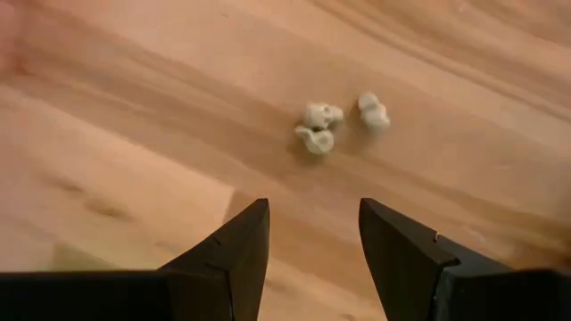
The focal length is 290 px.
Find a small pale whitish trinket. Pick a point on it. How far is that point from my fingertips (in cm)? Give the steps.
Where the fingertips would meet: pixel (318, 209), depth ≈ 10.9 cm
Small pale whitish trinket: pixel (318, 139), depth ≈ 14.8 cm
Forward = object depth − fingertip depth = 14.8 − 10.9 = 3.9 cm
Right of the fingertips ≈ 0.3 cm
Down from the fingertips ≈ -2.9 cm
Distance = √(forward² + right² + down²) = √(3.9² + 0.3² + (-2.9)²) = 4.9 cm
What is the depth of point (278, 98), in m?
0.146
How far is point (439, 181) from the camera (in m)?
0.145
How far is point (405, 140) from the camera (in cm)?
14.2
